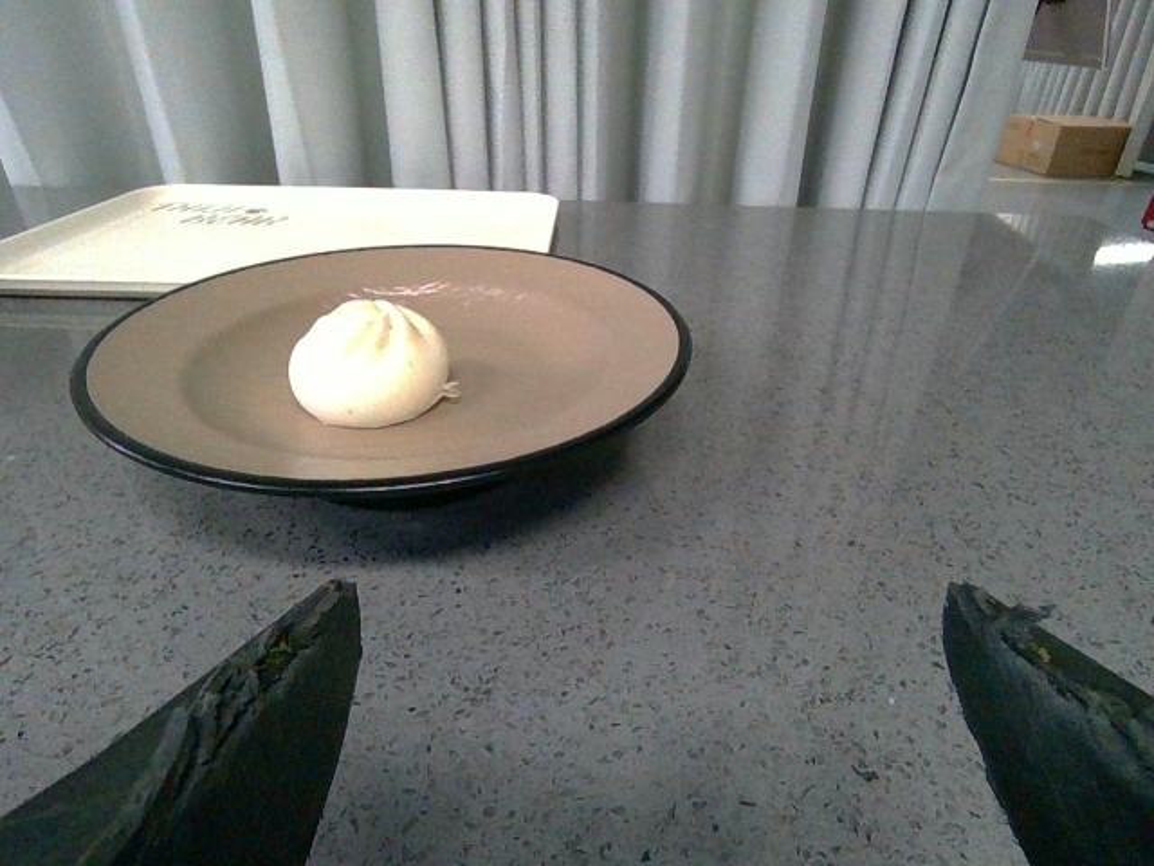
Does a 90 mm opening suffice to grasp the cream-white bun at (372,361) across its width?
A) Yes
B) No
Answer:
A)
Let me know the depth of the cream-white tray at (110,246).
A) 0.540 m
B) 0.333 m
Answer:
A)
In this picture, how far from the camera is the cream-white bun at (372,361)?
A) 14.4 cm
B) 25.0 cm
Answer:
B)
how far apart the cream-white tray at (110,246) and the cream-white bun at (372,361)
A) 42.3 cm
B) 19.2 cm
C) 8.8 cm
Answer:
A)
